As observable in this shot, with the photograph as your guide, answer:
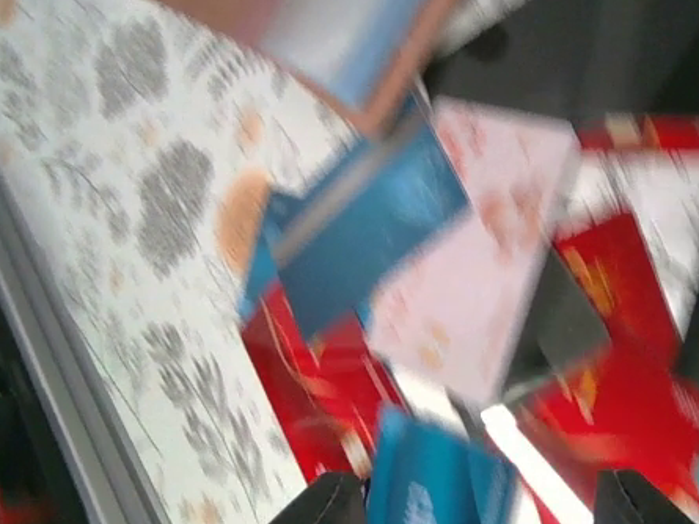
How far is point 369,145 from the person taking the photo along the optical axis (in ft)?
0.793

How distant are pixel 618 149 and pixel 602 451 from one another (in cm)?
8.2

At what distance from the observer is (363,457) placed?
228mm

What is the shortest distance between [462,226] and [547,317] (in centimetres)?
4.1

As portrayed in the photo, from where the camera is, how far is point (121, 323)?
13.68 inches

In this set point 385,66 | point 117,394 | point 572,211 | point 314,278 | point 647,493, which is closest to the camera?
point 647,493

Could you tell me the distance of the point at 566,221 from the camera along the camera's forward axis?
184 mm

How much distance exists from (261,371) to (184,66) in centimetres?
15.5

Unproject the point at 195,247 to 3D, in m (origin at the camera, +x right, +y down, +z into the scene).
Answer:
(-0.065, -0.007, 0.312)

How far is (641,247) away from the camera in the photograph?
0.168 meters

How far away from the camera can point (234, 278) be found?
29.0cm

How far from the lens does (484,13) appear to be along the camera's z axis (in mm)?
214

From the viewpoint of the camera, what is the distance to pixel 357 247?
240 mm

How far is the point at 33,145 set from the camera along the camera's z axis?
17.34 inches

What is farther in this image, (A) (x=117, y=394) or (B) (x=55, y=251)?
(B) (x=55, y=251)

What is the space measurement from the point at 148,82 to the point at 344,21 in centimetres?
14.7

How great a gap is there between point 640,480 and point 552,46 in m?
0.148

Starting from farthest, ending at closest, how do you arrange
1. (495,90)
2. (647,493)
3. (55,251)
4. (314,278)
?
(55,251) > (314,278) > (495,90) > (647,493)

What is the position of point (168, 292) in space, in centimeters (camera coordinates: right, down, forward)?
(-7.9, 1.4, 32.2)

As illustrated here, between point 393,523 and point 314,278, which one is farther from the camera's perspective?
point 314,278

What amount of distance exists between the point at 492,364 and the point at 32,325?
0.301m

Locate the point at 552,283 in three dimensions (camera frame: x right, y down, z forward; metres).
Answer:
(0.057, 0.006, 0.184)

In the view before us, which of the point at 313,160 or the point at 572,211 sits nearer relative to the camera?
the point at 572,211
